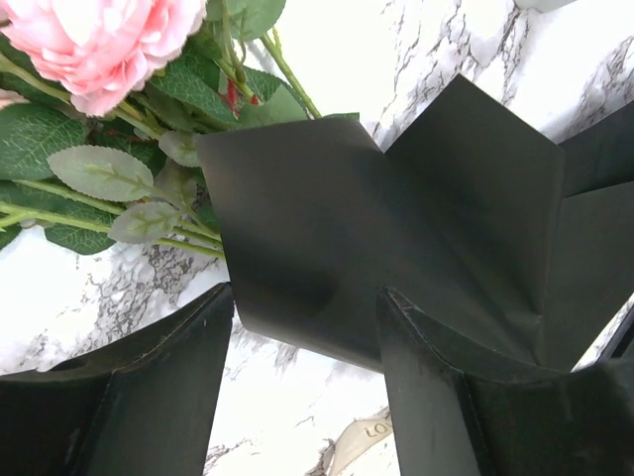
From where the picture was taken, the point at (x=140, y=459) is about 7.3 cm away.
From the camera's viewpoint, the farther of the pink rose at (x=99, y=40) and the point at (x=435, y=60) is the point at (x=435, y=60).
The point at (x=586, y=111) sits 32.1 cm from the camera.
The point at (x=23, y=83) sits 15.8 cm from the camera.
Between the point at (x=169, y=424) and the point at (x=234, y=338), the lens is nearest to the point at (x=169, y=424).
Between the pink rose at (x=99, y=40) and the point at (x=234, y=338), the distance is 17.6 cm.
